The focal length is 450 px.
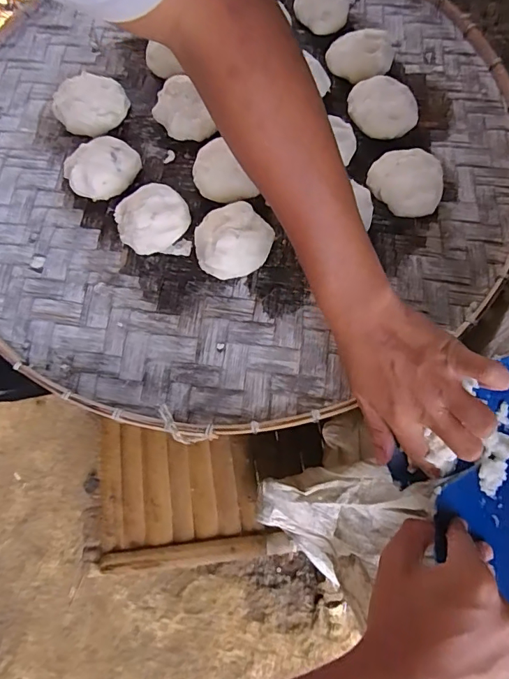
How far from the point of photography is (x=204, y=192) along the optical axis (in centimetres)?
49.3

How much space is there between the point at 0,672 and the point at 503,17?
4.815 feet

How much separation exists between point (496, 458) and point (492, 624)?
152mm

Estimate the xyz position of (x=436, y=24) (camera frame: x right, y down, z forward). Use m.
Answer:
(0.257, -0.444, 0.568)

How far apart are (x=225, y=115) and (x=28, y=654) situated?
1144 mm

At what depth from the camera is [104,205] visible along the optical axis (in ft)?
1.683

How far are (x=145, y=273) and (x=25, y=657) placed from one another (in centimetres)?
93.4

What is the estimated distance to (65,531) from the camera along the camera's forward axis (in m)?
1.074

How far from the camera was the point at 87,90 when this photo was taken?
0.516m

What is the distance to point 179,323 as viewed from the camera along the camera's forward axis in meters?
0.477

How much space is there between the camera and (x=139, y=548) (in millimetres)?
652

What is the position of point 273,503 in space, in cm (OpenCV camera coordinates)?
(2.6, 20.4, 60.8)

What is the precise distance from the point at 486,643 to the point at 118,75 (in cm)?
68.0

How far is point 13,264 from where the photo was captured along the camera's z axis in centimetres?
50.9

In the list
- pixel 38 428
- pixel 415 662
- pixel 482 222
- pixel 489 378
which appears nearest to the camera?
pixel 415 662

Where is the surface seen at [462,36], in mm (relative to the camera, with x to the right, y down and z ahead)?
(291, -423, 563)

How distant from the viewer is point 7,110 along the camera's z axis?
0.560 meters

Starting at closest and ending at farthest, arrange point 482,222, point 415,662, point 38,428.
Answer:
1. point 415,662
2. point 482,222
3. point 38,428

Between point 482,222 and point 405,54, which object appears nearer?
point 482,222

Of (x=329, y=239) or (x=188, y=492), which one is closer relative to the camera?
(x=329, y=239)

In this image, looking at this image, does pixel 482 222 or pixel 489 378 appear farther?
pixel 482 222

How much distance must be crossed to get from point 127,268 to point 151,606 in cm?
81.5

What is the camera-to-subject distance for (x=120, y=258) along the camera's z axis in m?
0.496
